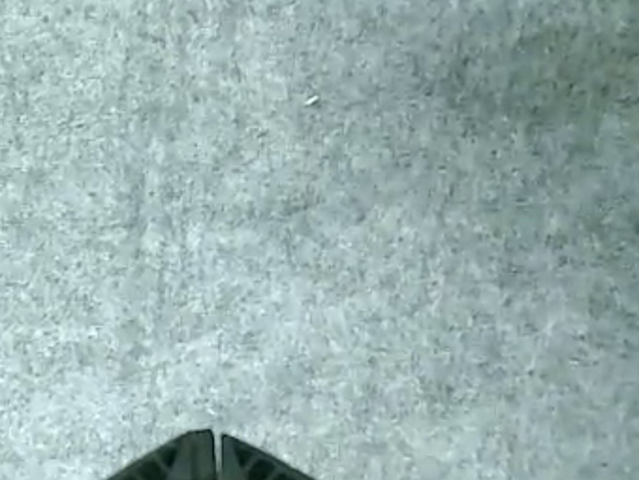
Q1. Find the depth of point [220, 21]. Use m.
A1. Approximately 0.197 m

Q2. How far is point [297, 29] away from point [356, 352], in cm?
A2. Approximately 7.6 cm

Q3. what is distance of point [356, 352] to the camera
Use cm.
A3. Approximately 20.4 cm

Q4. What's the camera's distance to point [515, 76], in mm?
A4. Approximately 198 mm

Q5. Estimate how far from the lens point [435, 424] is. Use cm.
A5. Approximately 20.7 cm

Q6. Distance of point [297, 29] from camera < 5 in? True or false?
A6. False

